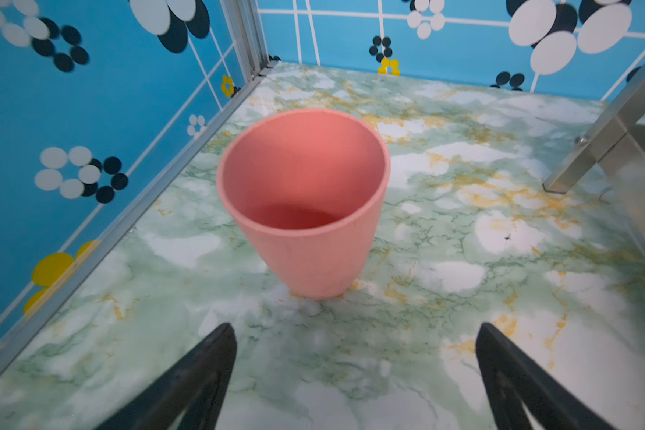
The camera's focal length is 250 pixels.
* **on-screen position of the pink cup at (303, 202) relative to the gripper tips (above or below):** above
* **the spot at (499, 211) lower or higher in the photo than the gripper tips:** higher
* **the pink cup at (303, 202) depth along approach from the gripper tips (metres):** 0.10
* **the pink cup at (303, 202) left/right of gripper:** left
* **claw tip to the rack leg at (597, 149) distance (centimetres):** 26
